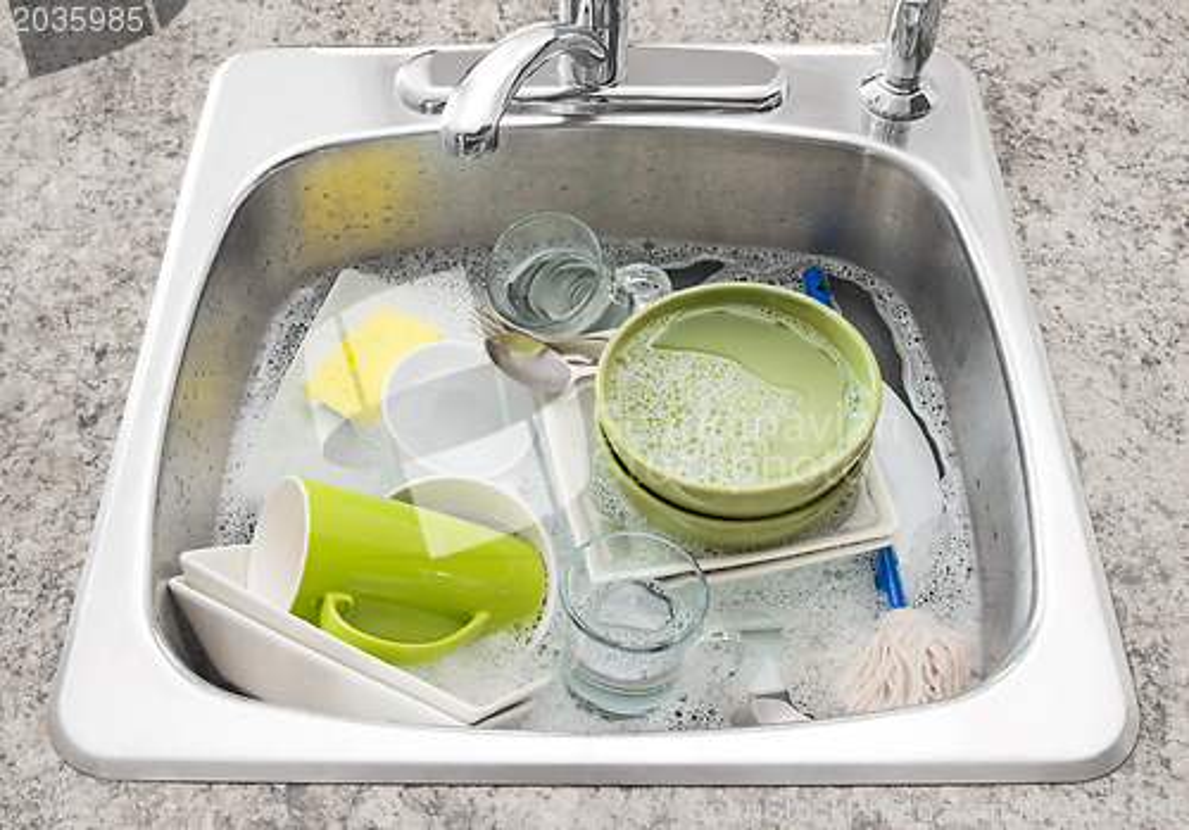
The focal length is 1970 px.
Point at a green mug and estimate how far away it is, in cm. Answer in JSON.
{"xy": [388, 571], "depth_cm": 98.1}
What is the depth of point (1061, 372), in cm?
105.2
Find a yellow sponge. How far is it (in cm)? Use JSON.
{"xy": [367, 362], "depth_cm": 111.9}
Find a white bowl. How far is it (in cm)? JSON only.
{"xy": [305, 636], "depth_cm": 94.6}
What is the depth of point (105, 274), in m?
1.10
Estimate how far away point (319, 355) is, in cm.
113.1
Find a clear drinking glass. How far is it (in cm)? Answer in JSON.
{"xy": [564, 279], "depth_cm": 115.3}
